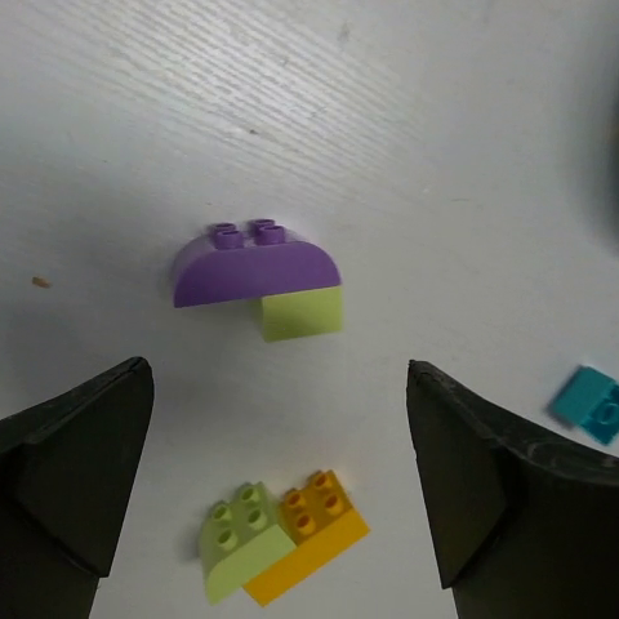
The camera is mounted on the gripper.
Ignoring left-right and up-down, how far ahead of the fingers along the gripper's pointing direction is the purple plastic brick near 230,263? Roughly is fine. 48mm
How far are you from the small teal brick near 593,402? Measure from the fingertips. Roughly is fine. 206mm
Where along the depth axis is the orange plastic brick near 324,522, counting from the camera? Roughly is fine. 238mm
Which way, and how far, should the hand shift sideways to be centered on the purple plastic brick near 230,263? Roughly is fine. 19mm to the left
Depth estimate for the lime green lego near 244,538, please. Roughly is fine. 230mm
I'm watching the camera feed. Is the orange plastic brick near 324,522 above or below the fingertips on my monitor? below
